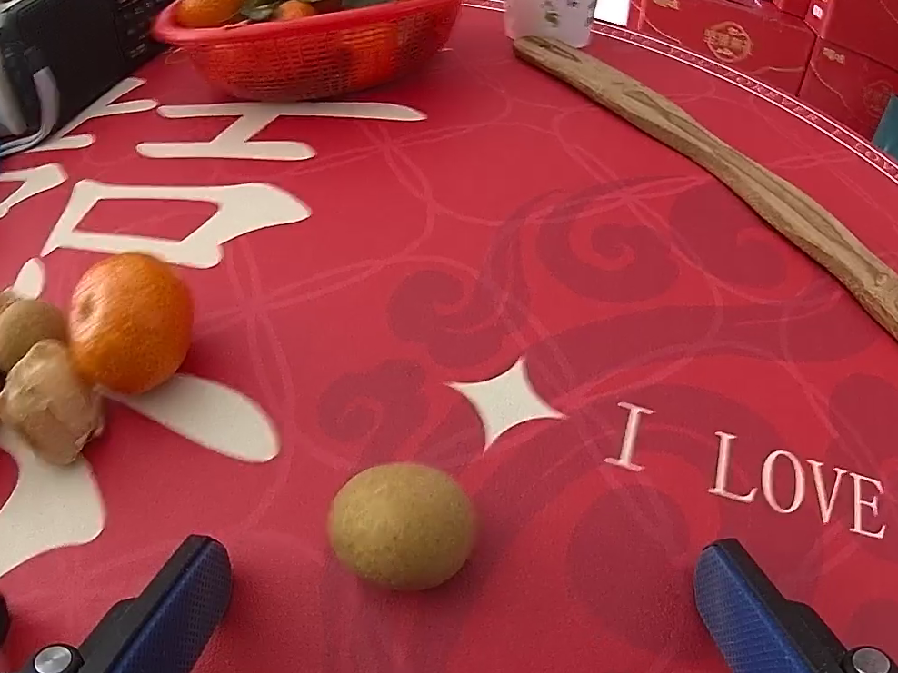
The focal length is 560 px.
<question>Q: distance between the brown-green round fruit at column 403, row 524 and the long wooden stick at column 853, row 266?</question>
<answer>7.0 inches.</answer>
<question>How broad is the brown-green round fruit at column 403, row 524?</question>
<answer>1.1 inches.</answer>
